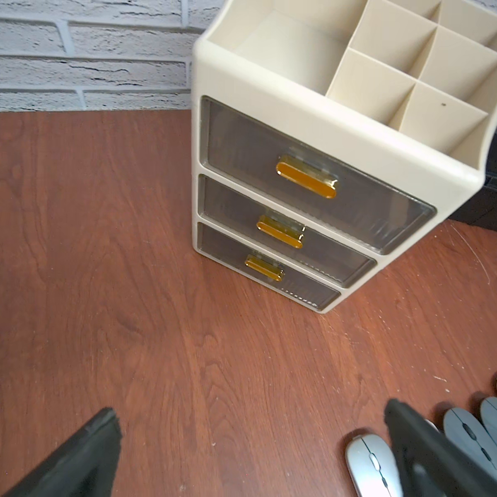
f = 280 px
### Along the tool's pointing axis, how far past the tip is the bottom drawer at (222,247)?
about 25.7 cm

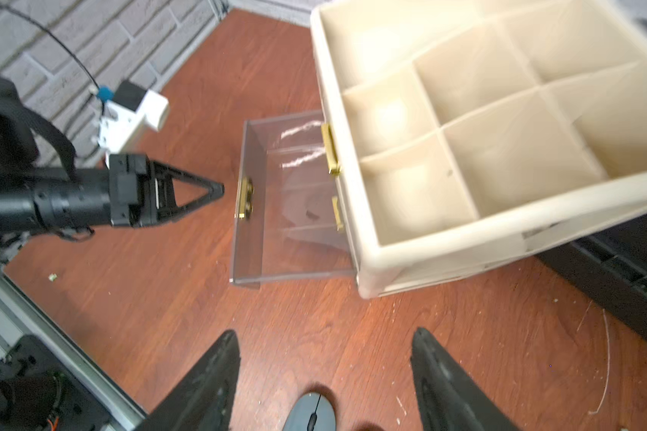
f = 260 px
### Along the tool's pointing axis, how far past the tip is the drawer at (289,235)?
about 27.8 cm

